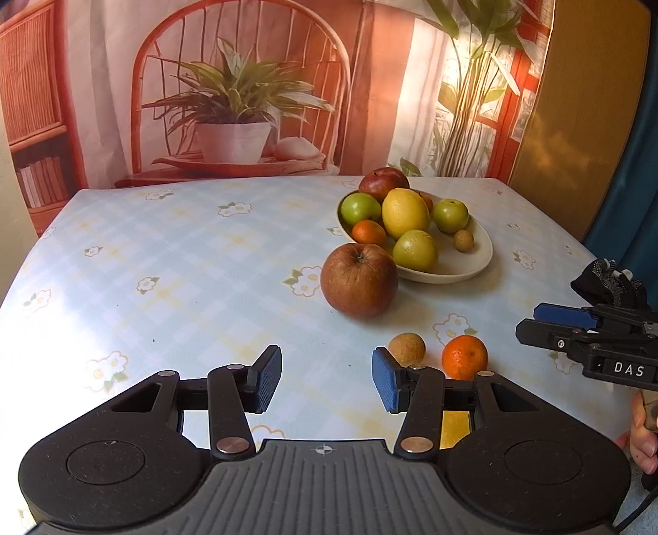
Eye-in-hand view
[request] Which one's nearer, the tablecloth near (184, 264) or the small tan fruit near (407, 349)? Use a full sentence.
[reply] In this photo, of the tablecloth near (184, 264) and the small tan fruit near (407, 349), the one closer to the camera is the small tan fruit.
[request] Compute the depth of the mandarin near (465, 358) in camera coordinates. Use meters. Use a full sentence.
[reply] The mandarin near (465, 358) is at a depth of 0.212 metres.
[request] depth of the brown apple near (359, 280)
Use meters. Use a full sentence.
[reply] In this image, the depth of the brown apple near (359, 280) is roughly 0.241 metres.
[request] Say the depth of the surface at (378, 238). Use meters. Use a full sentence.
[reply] The depth of the surface at (378, 238) is 0.324 metres.
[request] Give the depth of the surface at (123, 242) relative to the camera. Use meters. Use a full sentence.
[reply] By my estimate, the surface at (123, 242) is 0.316 metres from the camera.
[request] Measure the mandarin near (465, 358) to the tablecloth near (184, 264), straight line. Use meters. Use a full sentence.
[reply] The real-world distance between the mandarin near (465, 358) and the tablecloth near (184, 264) is approximately 0.275 metres.
